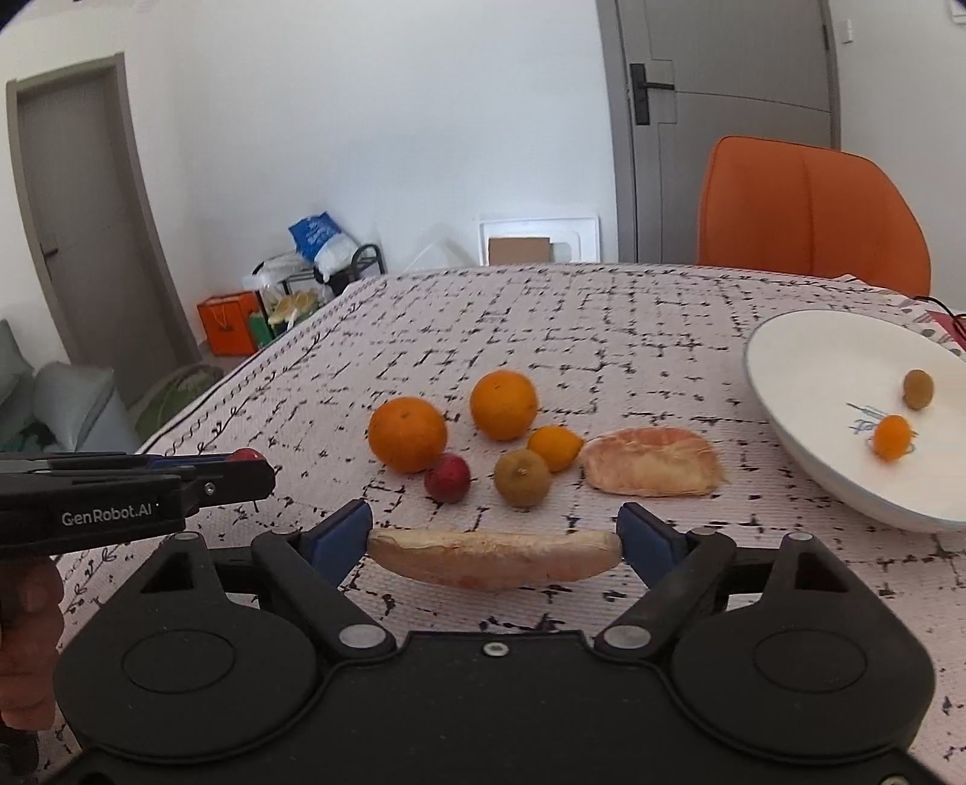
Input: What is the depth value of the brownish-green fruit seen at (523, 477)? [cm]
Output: 20cm or so.
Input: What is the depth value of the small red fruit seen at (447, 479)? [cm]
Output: 21cm or so.
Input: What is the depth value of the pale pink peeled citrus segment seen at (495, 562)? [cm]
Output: 12cm or so.
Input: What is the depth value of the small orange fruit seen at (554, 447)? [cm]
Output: 22cm or so.
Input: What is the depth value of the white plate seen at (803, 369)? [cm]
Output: 24cm or so.
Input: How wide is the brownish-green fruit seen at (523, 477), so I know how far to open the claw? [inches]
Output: 1in or so.
